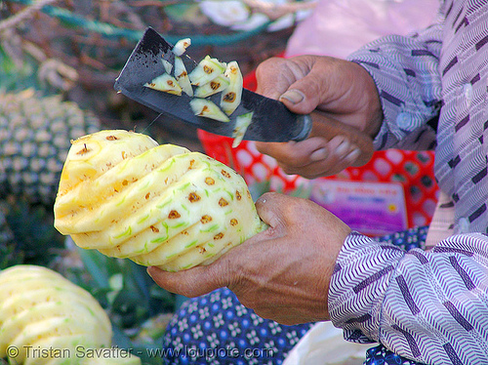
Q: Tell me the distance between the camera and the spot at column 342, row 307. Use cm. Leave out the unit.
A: 55.8
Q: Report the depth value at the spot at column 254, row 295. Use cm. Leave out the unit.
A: 59.3
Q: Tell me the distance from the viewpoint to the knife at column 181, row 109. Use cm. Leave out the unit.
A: 57.6
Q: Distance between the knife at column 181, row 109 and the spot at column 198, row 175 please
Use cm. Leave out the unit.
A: 5.9
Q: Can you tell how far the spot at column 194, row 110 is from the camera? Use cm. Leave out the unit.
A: 58.0
